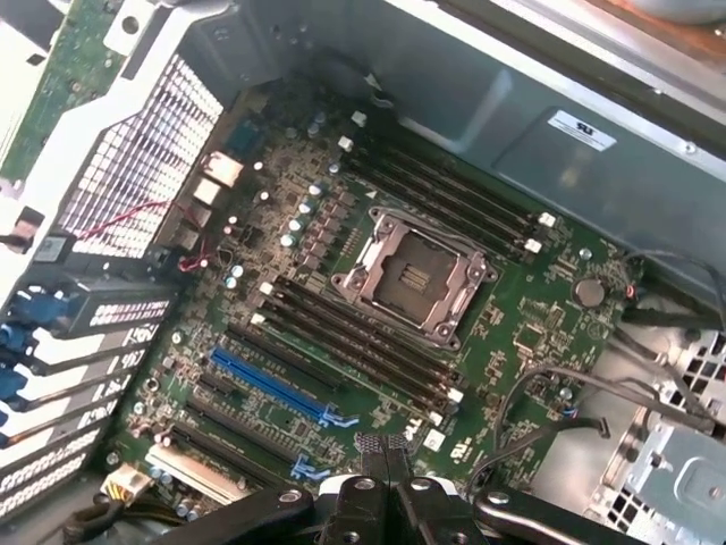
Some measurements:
I'd like the distance from the camera to the point at (715,214). Use mm. 218 millimeters
depth of the point at (44,439)
Use mm. 251 millimeters
Which of the point at (279,150) or the point at (659,462) is the shorter distance from the camera? The point at (659,462)
How far does the point at (697,342) lie from the point of view of this shot, in mm? 328 millimeters
Is the point at (217,167) less than 600 millimeters from the camera? Return a boolean. True
